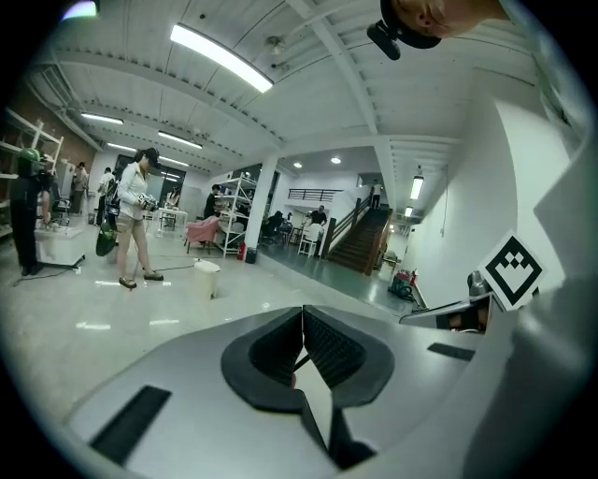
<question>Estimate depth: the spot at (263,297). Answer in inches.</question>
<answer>Approx. 72.6 inches.</answer>
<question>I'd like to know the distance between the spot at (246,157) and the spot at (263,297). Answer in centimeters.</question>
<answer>Approx. 410.5 centimeters.</answer>
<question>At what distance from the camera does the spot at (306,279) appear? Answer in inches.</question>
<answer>Approx. 92.3 inches.</answer>
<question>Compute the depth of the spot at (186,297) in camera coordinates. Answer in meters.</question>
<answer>Approx. 1.292 meters.</answer>
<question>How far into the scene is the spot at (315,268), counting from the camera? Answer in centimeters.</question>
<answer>Approx. 295.2 centimeters.</answer>
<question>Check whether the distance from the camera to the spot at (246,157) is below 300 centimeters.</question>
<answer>No.</answer>
